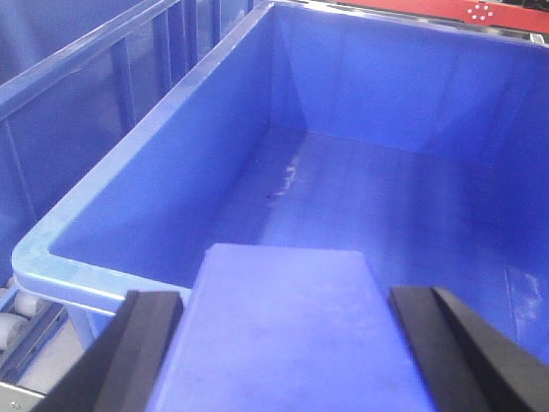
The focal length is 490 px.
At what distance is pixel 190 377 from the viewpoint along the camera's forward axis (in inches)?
2.92

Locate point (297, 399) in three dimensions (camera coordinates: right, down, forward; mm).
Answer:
(3, 27, 69)

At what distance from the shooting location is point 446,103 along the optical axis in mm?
609

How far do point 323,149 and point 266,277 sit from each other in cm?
56.3

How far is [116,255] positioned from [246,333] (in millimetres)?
279

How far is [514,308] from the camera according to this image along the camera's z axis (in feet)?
1.526

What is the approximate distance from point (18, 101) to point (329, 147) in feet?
1.252

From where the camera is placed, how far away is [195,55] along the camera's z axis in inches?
27.89

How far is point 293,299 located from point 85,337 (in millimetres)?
250

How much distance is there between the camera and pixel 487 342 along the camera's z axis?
8.8cm

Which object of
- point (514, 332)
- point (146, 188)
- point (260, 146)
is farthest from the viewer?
point (260, 146)

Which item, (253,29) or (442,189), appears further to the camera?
(442,189)

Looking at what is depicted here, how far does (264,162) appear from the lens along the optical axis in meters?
0.623

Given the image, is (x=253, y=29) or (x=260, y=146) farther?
(x=260, y=146)

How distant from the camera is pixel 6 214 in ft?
1.429

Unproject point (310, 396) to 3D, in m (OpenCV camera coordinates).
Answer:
(0.005, 0.027, 0.070)

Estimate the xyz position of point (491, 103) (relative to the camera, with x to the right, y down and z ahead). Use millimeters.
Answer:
(267, -127, 594)

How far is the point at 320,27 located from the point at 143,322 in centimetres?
56.2

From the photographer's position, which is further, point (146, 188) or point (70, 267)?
point (146, 188)

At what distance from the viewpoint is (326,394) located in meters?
0.071

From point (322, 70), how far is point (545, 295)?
1.219ft

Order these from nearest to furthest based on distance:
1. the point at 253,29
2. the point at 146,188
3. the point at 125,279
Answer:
the point at 125,279
the point at 146,188
the point at 253,29

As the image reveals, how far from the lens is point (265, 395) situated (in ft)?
0.229
